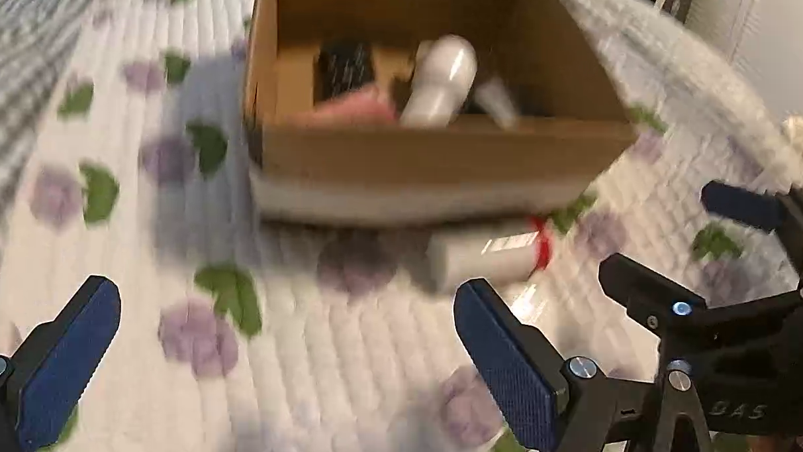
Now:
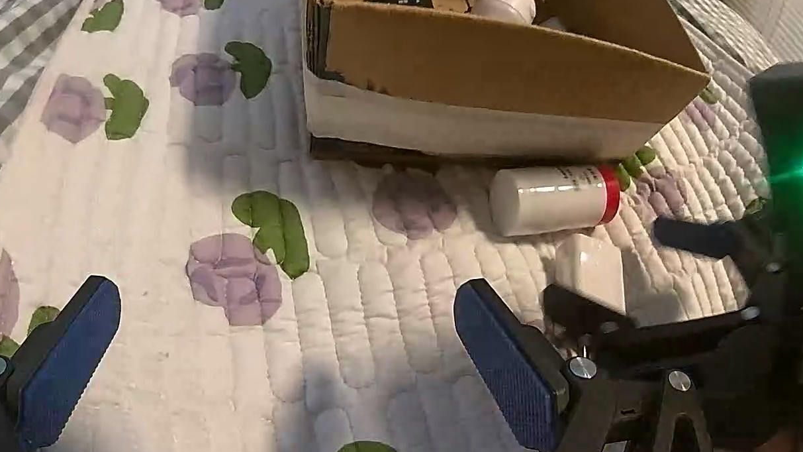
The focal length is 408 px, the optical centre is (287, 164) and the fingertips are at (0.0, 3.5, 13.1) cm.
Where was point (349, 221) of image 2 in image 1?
[297, 284]
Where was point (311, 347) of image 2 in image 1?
[265, 394]
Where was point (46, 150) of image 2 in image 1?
[35, 235]
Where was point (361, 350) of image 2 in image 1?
[308, 395]
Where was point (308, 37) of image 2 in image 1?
[248, 139]
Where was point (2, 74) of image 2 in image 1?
out of view
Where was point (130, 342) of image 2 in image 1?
[114, 394]
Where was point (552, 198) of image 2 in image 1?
[481, 257]
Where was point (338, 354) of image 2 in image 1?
[288, 400]
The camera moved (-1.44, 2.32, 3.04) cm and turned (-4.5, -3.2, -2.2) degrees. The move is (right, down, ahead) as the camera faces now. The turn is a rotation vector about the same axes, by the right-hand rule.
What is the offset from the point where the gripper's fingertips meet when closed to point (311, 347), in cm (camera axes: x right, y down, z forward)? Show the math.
Same point in image 1: (265, 394)
Lens distortion: too large to triangulate
Depth ≈ 15.5 cm
Right of the camera ≈ 1.0 cm
Down from the camera ≈ 7.5 cm
From the fingertips = (right, down, depth) - fingertips = (1.0, 7.5, 15.5) - (0.0, 3.5, 13.1) = (1.0, 4.0, 2.4) cm
Between the fingers? no
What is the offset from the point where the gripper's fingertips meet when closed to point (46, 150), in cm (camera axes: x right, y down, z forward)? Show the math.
Same point in image 1: (35, 235)
Lens distortion: too large to triangulate
Depth ≈ 15.1 cm
Right of the camera ≈ -10.2 cm
Down from the camera ≈ -0.6 cm
From the fingertips = (right, down, depth) - fingertips = (-10.2, -0.6, 15.1) - (0.0, 3.5, 13.1) = (-10.2, -4.1, 2.0) cm
Between the fingers? no
